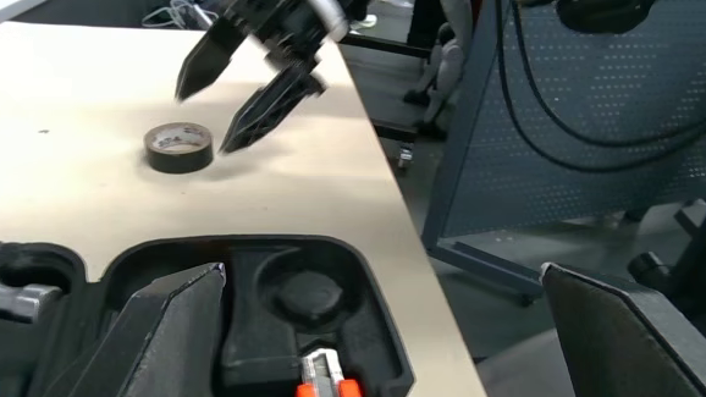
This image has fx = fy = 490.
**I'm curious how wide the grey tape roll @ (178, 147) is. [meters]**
roughly 0.048 m

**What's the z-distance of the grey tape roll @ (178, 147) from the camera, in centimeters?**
About 37.6 cm from the camera.

